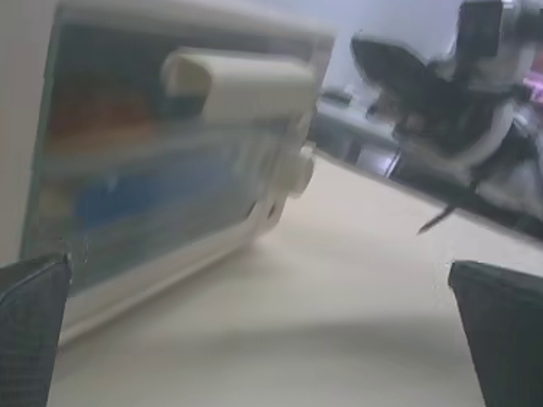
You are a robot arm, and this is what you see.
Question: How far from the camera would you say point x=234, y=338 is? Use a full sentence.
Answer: The distance from the camera to point x=234, y=338 is 13.5 in.

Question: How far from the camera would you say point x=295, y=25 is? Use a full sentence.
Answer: The distance from the camera to point x=295, y=25 is 12.8 in.

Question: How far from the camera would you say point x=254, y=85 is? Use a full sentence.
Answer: The distance from the camera to point x=254, y=85 is 10.6 in.

